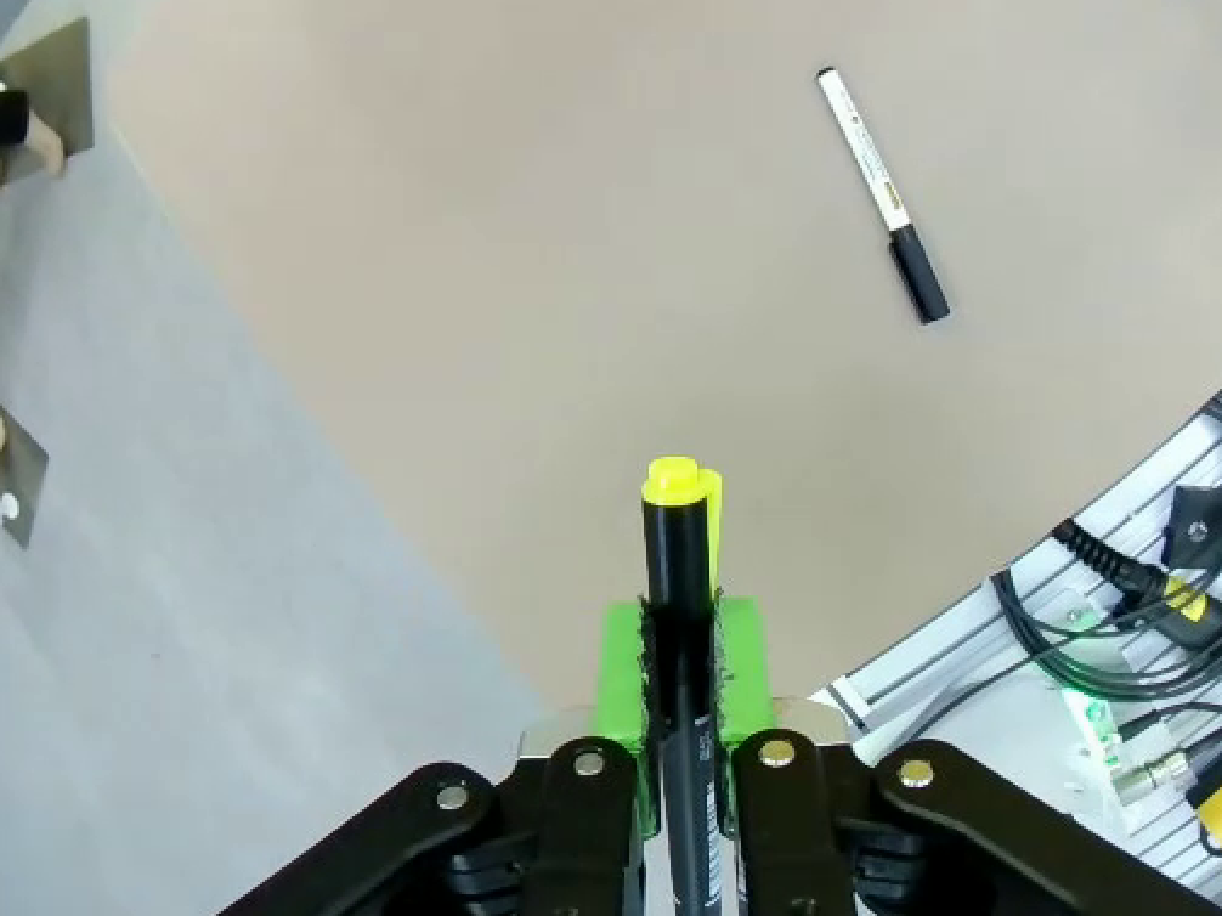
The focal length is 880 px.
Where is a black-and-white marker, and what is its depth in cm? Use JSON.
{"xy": [907, 249], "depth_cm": 42.2}
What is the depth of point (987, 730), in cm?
55.9
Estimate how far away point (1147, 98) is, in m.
0.39
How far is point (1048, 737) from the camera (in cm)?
53.1
